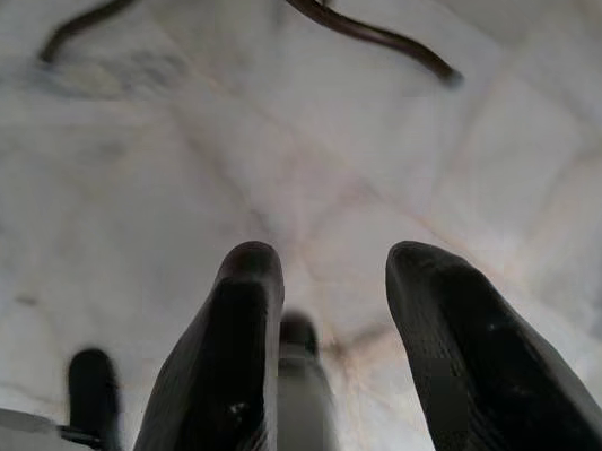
### Checking: how far is pixel (x=193, y=11) from the table at (x=355, y=28)?
(a) 33.9 centimeters
(b) 16.3 centimeters
(a)

### Estimate how far from the lens the table at (x=355, y=28) is.
(a) 57.9 centimeters
(b) 205.2 centimeters
(c) 109.0 centimeters
(d) 386.3 centimeters
(a)

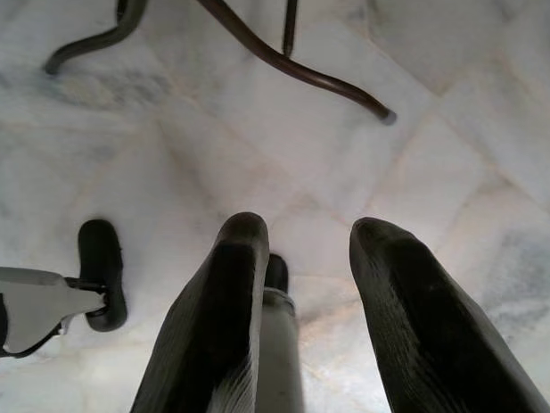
### Checking: how far is pixel (x=368, y=88) from the floor at (x=257, y=126)?
(a) 22.1 centimeters
(b) 31.6 centimeters
(c) 10.8 centimeters
(d) 15.4 centimeters
(a)

### Estimate how far from the lens pixel (x=372, y=62) is.
(a) 67.2 centimeters
(b) 15.4 centimeters
(c) 32.2 centimeters
(d) 140.4 centimeters
(a)

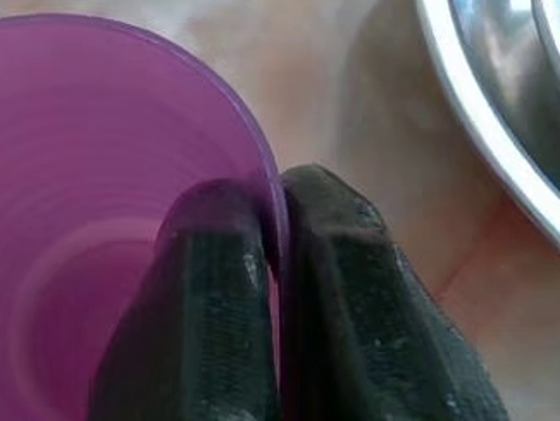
### Checking: how far is pixel (x=435, y=337) from pixel (x=393, y=135)?
(a) 46.7 centimeters
(b) 12.2 centimeters
(c) 91.3 centimeters
(d) 23.9 centimeters
(b)

### Estimate how far from the lens pixel (x=514, y=289) is.
(a) 8.2 centimeters
(b) 17.2 centimeters
(b)

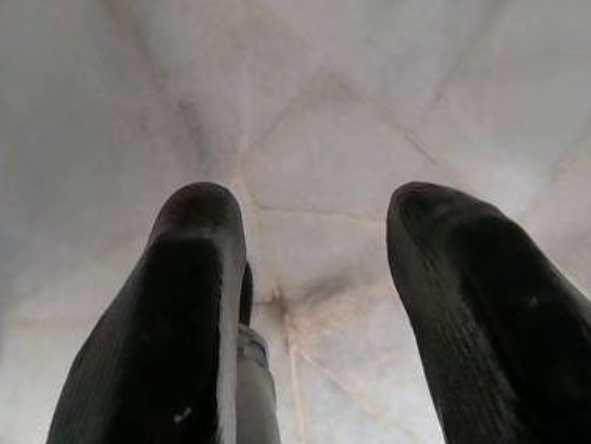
### Checking: how far is the tiled floor at (x=91, y=60) from pixel (x=226, y=11)?
(a) 15.2 centimeters
(b) 7.1 centimeters
(a)

### Estimate how far from the lens the tiled floor at (x=91, y=60) is.
(a) 117.3 centimeters
(b) 391.6 centimeters
(c) 64.2 centimeters
(d) 214.3 centimeters
(c)

